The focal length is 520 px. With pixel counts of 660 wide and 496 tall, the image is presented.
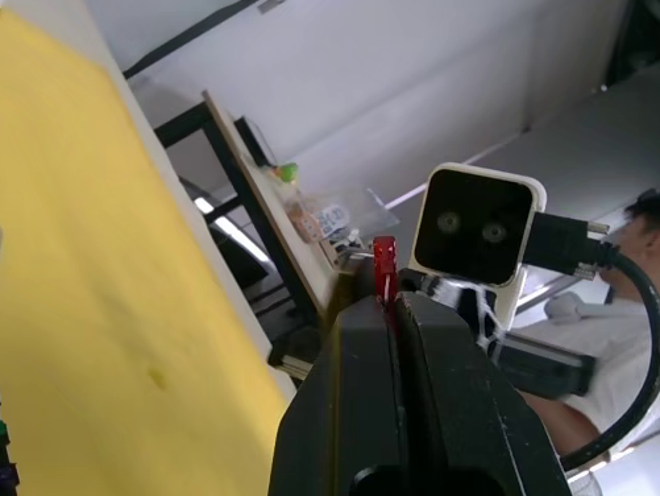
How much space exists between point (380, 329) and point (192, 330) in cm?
41.4

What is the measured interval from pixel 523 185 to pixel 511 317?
5.4cm

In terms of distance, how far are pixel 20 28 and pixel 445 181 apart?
45.1 cm

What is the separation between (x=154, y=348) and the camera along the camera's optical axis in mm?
376

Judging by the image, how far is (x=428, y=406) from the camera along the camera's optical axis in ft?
0.212

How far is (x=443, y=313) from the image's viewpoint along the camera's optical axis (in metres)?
0.083

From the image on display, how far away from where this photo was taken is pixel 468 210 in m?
0.204

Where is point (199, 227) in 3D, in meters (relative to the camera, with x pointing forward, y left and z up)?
(0.709, 0.177, 0.027)

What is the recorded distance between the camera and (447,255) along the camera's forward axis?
0.205m

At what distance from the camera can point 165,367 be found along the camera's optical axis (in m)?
0.375

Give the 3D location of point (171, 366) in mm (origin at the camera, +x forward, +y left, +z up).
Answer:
(386, 118, -89)

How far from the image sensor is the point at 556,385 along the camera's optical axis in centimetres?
22.0

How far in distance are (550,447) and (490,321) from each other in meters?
0.155

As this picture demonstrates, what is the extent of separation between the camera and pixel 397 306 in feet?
0.308

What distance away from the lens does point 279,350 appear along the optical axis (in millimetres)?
222

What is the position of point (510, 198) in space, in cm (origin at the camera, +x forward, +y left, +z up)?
(20.0, -7.0, 1.9)
